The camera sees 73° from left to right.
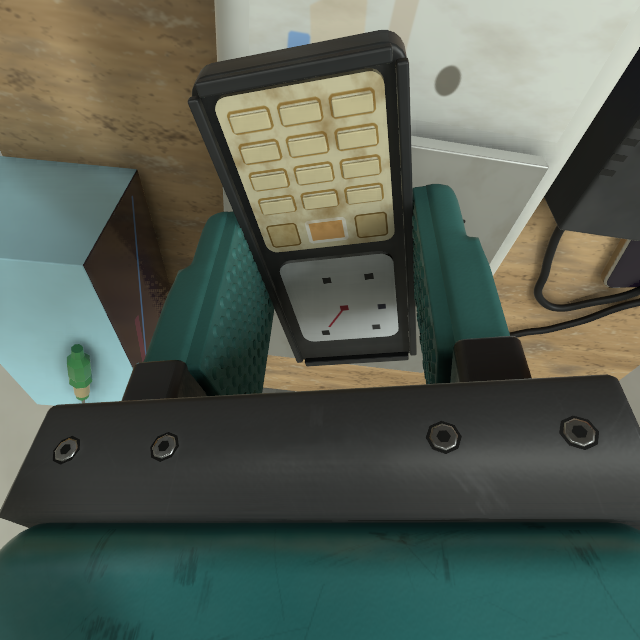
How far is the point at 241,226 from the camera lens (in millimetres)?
116

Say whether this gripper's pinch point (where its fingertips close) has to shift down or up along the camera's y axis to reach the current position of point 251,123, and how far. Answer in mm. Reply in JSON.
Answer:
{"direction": "up", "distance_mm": 22}

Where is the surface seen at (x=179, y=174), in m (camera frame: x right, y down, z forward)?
(-0.093, -0.096, 0.285)

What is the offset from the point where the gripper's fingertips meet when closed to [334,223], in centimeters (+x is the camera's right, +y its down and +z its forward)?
(-0.1, -0.5, -1.5)

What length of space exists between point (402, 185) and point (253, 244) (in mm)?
44

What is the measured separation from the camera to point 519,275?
13.45 inches

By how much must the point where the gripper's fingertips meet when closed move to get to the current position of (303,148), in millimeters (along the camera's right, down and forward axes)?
(-8, -18, -32)

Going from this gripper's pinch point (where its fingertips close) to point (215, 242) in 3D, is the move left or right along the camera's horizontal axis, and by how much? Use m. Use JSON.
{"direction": "left", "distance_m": 0.031}

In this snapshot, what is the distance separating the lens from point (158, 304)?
0.344m

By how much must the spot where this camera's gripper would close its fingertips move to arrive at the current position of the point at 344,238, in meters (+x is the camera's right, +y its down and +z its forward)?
(0.002, -0.001, -0.011)

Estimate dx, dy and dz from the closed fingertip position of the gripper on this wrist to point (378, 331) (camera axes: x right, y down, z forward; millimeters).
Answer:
(16, 25, 22)

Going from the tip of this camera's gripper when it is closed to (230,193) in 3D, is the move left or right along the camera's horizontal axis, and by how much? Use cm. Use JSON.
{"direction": "left", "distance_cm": 2.7}

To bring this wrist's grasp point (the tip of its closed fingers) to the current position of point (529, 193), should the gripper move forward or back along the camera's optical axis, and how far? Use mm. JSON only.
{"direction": "forward", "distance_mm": 43}

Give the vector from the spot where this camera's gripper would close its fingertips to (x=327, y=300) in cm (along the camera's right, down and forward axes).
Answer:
(-0.2, 1.5, 1.0)

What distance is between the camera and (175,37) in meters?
0.222

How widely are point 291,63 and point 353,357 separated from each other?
105 millimetres

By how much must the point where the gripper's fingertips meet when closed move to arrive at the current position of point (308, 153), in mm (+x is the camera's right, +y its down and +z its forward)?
(-7, -17, -31)

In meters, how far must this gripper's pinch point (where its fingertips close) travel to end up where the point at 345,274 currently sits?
0.008

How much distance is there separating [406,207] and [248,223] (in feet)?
0.137

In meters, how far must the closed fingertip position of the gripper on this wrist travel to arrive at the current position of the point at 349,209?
0.020
